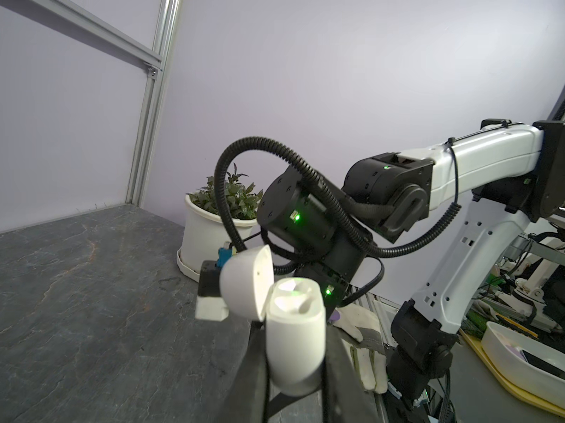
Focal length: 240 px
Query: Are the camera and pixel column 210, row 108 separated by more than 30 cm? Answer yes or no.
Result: Yes
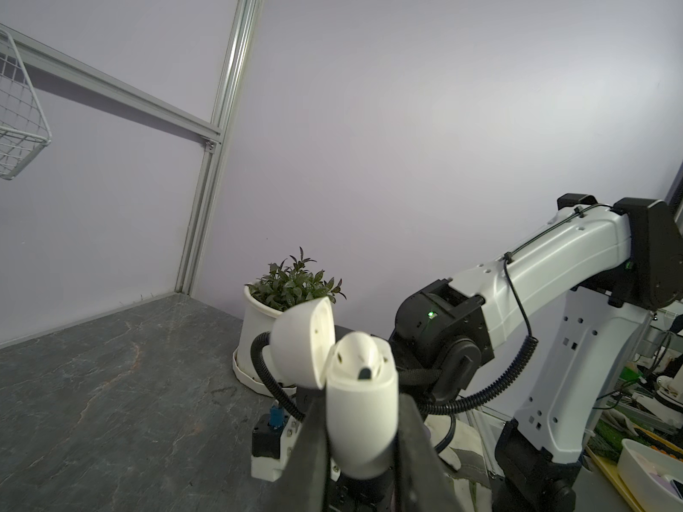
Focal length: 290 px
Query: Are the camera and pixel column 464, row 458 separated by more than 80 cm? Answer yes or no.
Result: No
